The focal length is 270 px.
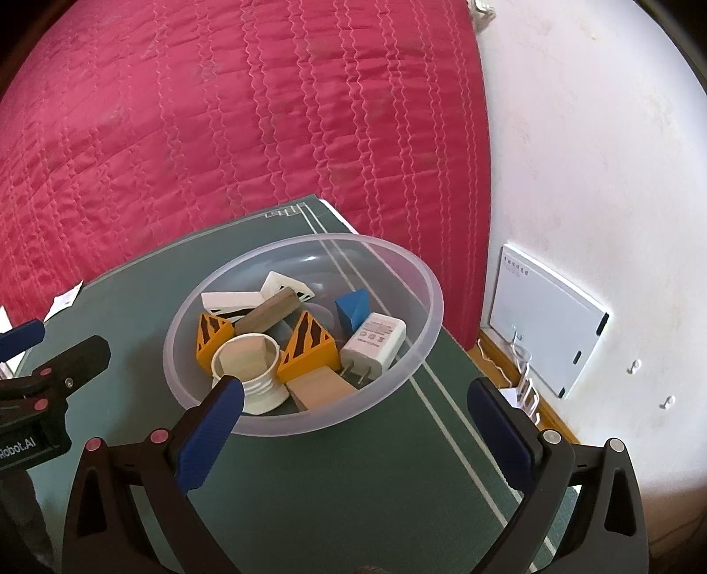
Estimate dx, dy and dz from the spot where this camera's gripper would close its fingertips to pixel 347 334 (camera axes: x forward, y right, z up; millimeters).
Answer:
(78, -6, 10)

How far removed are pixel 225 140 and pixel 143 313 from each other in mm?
377

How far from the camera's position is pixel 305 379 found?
0.520 feet

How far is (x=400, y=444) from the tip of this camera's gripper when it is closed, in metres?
0.055

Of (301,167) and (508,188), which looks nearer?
(301,167)

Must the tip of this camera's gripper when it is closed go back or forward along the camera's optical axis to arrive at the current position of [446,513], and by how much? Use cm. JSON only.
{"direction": "back", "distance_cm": 2.7}

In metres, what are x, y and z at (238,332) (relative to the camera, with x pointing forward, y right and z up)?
(0.203, -0.092, -0.026)

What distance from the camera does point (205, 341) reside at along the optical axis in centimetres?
18.1

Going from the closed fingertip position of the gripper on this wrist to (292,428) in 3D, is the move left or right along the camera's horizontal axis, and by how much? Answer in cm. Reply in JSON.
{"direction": "left", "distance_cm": 3.1}

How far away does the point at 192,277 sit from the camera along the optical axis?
1.124ft

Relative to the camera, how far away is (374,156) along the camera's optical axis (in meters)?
0.554

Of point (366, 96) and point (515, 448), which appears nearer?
point (515, 448)

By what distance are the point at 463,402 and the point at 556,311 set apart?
64.7 cm

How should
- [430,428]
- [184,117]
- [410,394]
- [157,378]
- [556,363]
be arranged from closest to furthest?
1. [430,428]
2. [410,394]
3. [157,378]
4. [184,117]
5. [556,363]

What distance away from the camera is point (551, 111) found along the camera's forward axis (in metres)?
0.391

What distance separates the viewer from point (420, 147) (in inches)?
22.30

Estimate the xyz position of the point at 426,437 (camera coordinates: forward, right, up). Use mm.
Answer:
(141, 42, -81)

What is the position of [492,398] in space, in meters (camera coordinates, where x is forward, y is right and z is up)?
(0.086, 0.051, -0.036)

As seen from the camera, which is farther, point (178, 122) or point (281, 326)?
point (178, 122)

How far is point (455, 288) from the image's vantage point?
0.827 metres

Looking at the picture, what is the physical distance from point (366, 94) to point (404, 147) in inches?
6.19

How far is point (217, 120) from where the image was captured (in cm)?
41.1

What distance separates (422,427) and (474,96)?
2.539 feet

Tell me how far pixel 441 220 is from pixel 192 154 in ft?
2.054

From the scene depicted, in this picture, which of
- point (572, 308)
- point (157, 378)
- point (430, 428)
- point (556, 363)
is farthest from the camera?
point (556, 363)

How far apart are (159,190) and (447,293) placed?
839 millimetres

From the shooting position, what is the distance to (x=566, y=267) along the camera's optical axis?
54.3cm
